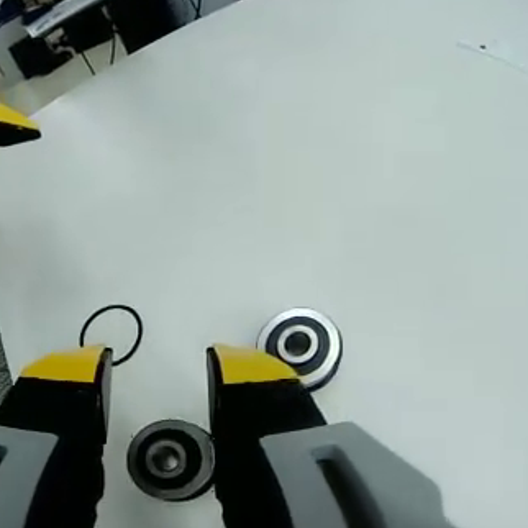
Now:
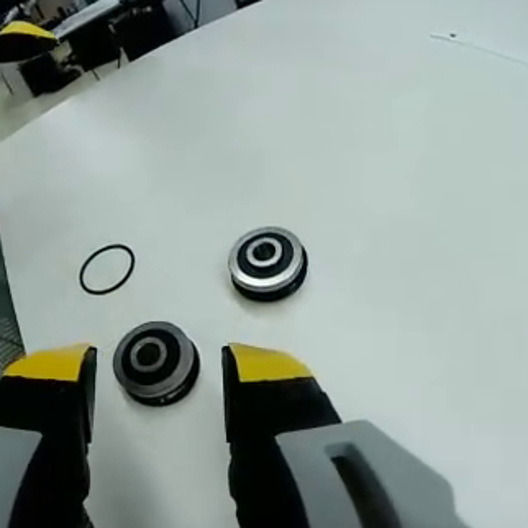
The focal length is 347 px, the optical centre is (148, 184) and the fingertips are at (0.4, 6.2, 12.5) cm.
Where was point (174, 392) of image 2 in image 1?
[192, 493]
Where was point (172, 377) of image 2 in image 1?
[192, 483]
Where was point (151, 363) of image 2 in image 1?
[170, 470]
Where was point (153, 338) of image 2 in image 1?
[169, 441]
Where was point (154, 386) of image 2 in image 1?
[173, 491]
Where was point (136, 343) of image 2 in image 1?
[151, 446]
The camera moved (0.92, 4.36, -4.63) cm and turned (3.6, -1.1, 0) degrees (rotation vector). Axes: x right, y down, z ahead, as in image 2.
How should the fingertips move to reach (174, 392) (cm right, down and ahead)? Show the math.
In image 1: (192, 493)
Lens distortion: too large to triangulate
Estimated depth ≈ 14.1 cm
Right of the camera ≈ 1.2 cm
Down from the camera ≈ 9.7 cm
Offset = (right, down, depth) - fingertips = (1.2, 9.7, 14.1) - (0.4, 6.2, 12.5) = (0.8, 3.5, 1.6) cm
Between the fingers? no
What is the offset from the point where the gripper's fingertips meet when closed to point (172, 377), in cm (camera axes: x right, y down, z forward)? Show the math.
In image 1: (192, 483)
Lens distortion: too large to triangulate
Estimated depth ≈ 14.3 cm
Right of the camera ≈ 1.2 cm
Down from the camera ≈ 9.0 cm
Offset = (right, down, depth) - fingertips = (1.2, 9.0, 14.3) - (0.4, 6.2, 12.5) = (0.8, 2.8, 1.8) cm
Between the fingers? no
